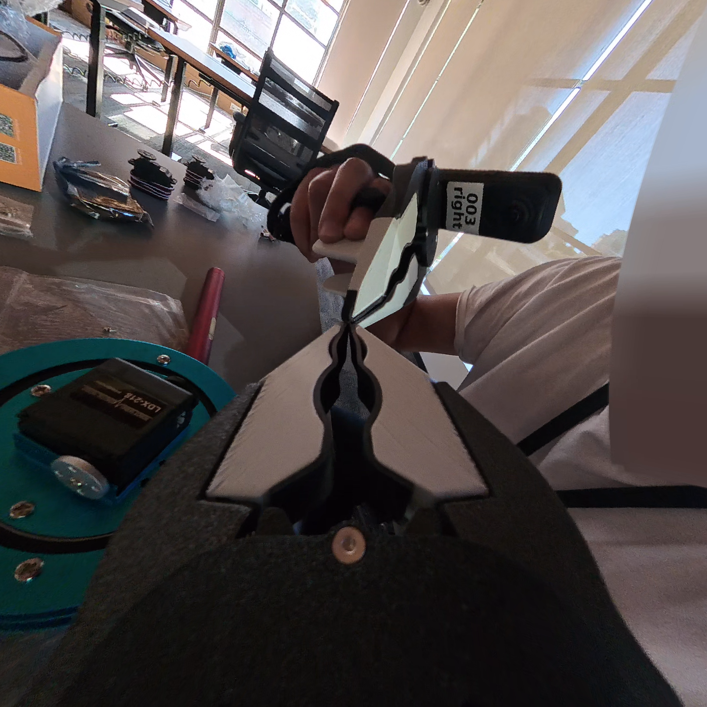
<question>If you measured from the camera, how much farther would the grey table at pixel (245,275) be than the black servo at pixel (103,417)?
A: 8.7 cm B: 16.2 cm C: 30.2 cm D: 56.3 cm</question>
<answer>C: 30.2 cm</answer>
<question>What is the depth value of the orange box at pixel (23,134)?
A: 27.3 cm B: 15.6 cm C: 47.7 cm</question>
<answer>A: 27.3 cm</answer>
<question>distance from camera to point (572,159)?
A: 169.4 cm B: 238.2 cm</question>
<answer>A: 169.4 cm</answer>
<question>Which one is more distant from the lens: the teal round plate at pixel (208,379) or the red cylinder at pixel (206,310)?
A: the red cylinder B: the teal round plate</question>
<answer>A: the red cylinder</answer>
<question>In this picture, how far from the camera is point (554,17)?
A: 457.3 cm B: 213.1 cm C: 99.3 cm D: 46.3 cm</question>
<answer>B: 213.1 cm</answer>
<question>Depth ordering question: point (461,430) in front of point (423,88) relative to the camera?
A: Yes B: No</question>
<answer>A: Yes</answer>
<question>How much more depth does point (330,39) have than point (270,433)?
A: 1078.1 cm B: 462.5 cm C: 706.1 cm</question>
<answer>B: 462.5 cm</answer>
